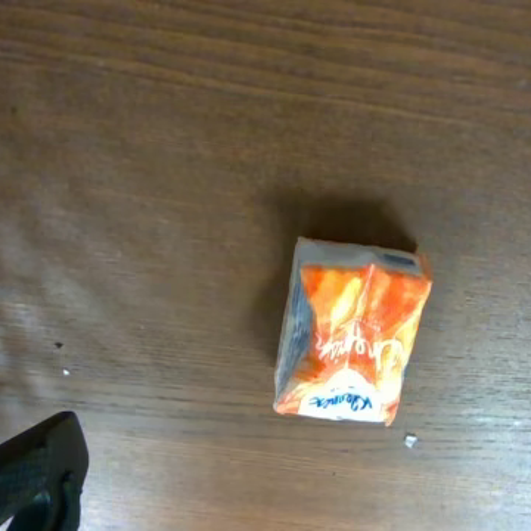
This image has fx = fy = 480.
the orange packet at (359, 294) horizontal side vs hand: Right.
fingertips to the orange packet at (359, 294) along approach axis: 8.2 cm.
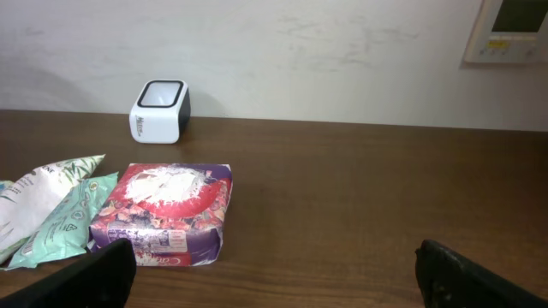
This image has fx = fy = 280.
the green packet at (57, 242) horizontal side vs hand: Left.
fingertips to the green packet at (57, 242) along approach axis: 13.7 cm.
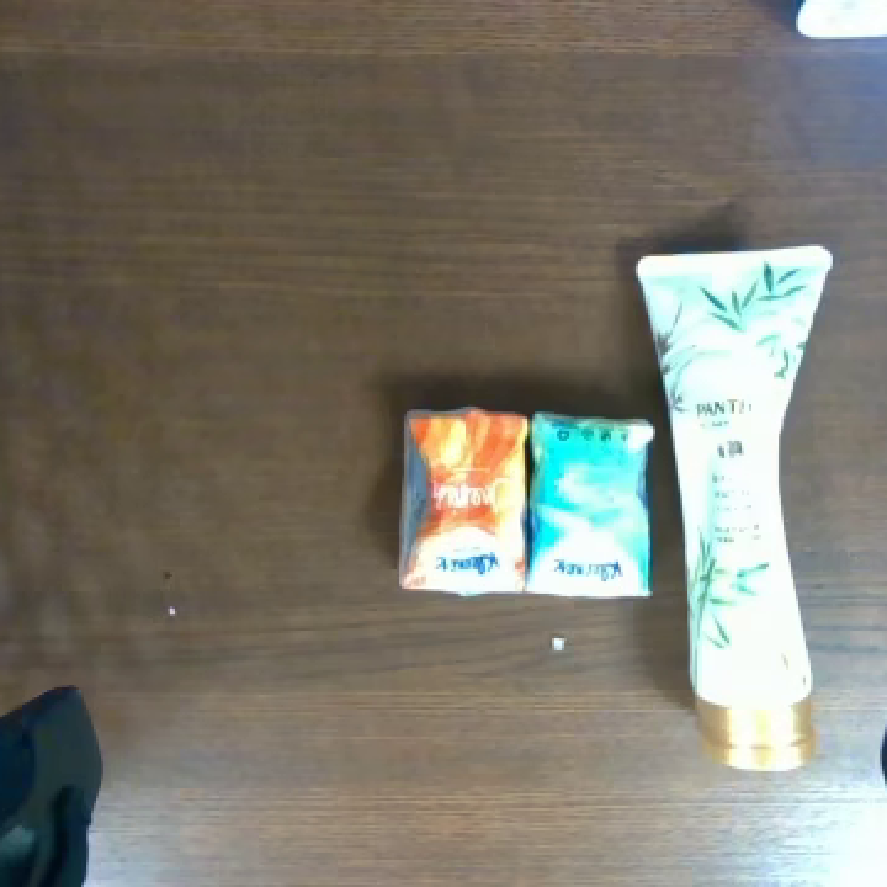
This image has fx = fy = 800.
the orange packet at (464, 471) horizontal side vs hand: Left.
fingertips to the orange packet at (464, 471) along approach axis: 21.8 cm.
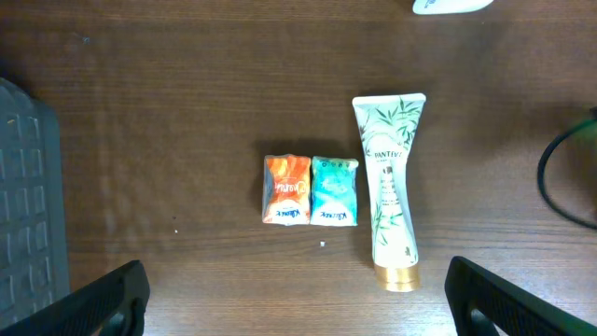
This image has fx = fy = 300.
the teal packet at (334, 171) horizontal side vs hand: Right.
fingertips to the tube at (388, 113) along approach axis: 24.5 cm.
